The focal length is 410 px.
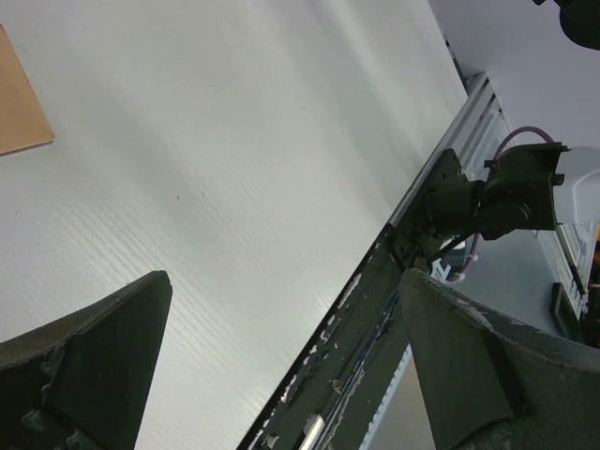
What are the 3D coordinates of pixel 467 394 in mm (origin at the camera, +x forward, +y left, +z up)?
(95, -39, -39)

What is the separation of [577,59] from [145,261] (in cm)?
65.6

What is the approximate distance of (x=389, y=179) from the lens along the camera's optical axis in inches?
18.32

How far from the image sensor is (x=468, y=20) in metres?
0.629

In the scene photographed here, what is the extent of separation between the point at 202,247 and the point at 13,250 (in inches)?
4.64

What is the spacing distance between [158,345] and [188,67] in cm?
23.7

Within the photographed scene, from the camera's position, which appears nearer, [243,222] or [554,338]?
[554,338]

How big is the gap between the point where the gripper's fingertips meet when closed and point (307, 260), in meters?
0.221

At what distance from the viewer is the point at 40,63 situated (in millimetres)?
238

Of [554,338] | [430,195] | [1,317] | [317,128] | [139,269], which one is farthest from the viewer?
[430,195]

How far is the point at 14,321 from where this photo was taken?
21.9 cm

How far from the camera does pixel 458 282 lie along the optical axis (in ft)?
1.797

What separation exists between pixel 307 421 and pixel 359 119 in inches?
11.92

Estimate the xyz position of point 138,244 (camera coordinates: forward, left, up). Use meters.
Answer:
(0.269, 0.109, -0.013)

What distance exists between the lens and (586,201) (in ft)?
1.222

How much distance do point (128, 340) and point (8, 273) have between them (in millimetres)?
161

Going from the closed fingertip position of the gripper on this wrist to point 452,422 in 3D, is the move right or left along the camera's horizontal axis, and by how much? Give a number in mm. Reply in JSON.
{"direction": "right", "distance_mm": 45}

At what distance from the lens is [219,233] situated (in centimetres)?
31.1

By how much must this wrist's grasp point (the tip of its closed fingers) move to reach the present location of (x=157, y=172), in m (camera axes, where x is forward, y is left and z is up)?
(0.132, 0.095, 0.056)

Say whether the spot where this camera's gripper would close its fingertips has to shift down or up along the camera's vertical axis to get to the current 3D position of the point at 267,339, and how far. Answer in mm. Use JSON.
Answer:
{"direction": "down", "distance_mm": 76}

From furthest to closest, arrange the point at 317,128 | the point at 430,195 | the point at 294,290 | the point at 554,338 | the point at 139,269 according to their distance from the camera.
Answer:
the point at 430,195 > the point at 317,128 > the point at 294,290 > the point at 139,269 > the point at 554,338

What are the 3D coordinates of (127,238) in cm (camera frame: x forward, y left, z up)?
(26.4, 11.4, -0.9)

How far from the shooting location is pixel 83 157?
25.0 cm

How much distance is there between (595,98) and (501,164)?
1.083 feet

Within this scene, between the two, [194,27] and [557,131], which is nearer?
[194,27]

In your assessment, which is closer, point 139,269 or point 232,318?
point 139,269

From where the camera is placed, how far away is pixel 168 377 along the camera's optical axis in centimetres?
27.4
